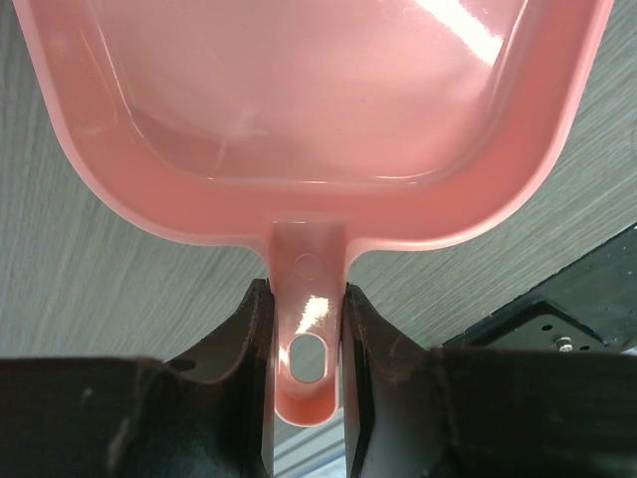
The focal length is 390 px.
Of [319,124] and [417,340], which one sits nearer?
[319,124]

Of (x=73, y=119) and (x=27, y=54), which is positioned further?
(x=27, y=54)

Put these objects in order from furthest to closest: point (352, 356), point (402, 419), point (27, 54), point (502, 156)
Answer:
point (27, 54) → point (502, 156) → point (352, 356) → point (402, 419)

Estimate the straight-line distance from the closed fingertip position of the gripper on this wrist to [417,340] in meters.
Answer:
0.141

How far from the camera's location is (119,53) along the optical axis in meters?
0.119

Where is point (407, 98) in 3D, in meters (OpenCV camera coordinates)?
(0.028, -0.045, 0.123)

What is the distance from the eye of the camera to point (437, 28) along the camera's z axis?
11.2 cm

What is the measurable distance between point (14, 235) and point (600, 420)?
0.820ft

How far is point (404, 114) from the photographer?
0.126m

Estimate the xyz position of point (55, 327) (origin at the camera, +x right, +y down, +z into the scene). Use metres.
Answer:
(-0.176, 0.057, 0.257)

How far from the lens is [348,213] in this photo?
0.413 ft

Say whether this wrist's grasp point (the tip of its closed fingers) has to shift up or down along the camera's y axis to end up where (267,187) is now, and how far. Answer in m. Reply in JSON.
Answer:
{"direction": "up", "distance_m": 0.038}

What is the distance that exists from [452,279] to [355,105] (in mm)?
133

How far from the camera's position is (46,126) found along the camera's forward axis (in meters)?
0.160

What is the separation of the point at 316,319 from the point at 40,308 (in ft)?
0.680

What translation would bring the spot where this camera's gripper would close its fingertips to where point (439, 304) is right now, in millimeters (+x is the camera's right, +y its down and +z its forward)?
(76, 20, 87)

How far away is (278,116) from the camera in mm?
129

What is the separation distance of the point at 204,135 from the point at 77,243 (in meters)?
0.119

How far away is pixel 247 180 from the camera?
0.465 ft

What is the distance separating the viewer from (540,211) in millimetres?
188

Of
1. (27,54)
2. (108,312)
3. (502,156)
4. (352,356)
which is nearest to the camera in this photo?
(352,356)

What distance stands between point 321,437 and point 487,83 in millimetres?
356

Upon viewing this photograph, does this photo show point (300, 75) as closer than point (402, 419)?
No

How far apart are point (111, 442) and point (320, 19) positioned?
0.116 meters

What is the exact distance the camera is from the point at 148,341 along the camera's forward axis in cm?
26.8

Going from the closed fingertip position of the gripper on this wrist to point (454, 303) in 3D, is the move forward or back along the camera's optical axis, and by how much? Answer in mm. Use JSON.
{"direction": "forward", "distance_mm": 86}

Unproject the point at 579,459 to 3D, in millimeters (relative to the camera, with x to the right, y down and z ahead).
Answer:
(20, 17, 29)
